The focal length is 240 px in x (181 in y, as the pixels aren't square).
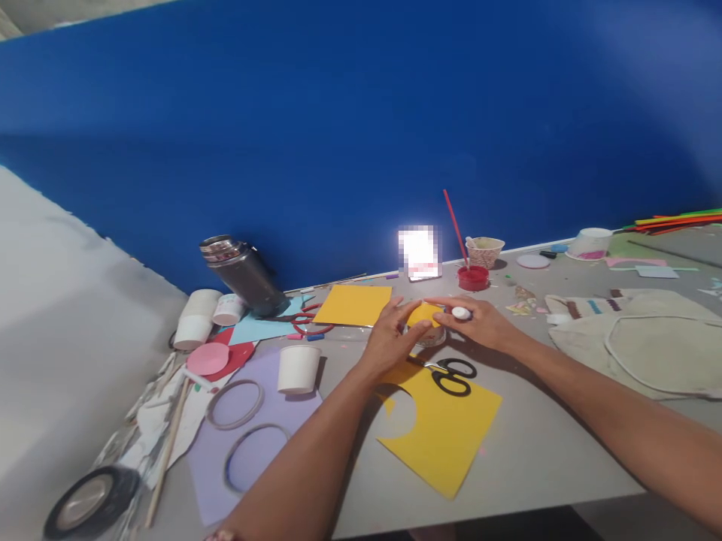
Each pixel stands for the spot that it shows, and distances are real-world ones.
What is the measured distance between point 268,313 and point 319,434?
1.144 feet

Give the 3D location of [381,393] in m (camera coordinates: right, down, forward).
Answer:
(0.029, 0.236, 0.345)

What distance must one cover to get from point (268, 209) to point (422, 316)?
96.9 cm

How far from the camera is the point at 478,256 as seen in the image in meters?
0.53

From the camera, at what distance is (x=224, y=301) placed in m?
0.55

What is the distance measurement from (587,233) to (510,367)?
1.353 feet

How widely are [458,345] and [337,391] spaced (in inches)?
8.49

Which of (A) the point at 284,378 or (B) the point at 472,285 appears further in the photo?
(B) the point at 472,285

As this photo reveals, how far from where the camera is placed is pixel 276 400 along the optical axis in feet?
1.22

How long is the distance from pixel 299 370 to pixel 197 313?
328 millimetres

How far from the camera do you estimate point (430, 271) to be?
1.857ft

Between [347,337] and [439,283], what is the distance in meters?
0.26

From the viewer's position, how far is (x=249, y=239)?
1084mm

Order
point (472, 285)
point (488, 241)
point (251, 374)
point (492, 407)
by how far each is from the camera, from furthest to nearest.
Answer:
point (488, 241), point (472, 285), point (251, 374), point (492, 407)

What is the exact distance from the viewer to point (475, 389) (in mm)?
324

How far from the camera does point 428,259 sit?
22.29 inches

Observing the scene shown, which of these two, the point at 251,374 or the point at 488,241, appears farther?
the point at 488,241

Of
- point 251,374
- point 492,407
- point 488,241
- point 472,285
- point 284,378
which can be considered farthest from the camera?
point 488,241

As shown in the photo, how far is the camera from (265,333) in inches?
19.93

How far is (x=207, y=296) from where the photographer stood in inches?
22.87

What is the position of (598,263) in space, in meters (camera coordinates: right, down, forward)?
(0.509, -0.021, 0.491)

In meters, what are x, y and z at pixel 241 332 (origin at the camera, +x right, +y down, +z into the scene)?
(-0.256, 0.176, 0.522)
